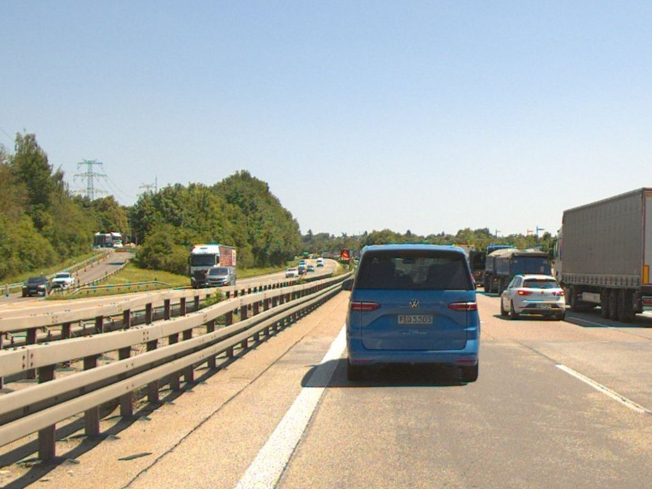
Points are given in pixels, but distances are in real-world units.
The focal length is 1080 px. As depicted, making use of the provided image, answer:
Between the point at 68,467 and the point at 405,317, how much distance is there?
646 centimetres

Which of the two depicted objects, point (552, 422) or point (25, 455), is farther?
point (552, 422)

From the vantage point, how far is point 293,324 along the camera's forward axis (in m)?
30.1

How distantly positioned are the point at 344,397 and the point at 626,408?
3447 mm

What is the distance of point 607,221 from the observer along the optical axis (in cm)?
3607

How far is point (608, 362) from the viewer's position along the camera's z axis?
17.9m

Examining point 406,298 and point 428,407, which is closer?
point 428,407

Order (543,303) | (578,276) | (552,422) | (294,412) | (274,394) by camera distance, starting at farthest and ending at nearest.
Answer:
(578,276), (543,303), (274,394), (294,412), (552,422)

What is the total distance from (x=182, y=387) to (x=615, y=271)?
64.8 ft

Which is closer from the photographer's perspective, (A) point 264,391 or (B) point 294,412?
(B) point 294,412

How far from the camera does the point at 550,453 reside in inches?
354

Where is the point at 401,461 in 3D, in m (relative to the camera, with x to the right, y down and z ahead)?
(0.61, 1.67, 8.66)

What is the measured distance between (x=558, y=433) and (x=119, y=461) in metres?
4.02

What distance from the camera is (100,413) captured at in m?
10.3

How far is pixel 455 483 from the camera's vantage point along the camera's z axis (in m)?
7.65

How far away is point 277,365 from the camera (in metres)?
17.7

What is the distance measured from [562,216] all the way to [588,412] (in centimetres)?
3379

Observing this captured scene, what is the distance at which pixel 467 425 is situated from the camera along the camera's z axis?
421 inches

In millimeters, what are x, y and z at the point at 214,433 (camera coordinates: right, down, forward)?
(-1062, 1733, 10430)

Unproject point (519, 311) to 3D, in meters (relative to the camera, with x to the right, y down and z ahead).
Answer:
(6.22, 2.04, 34.23)

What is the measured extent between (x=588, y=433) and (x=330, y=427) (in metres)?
2.53

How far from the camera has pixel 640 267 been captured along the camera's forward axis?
3126 centimetres

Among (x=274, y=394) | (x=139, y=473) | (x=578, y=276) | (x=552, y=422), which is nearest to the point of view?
(x=139, y=473)
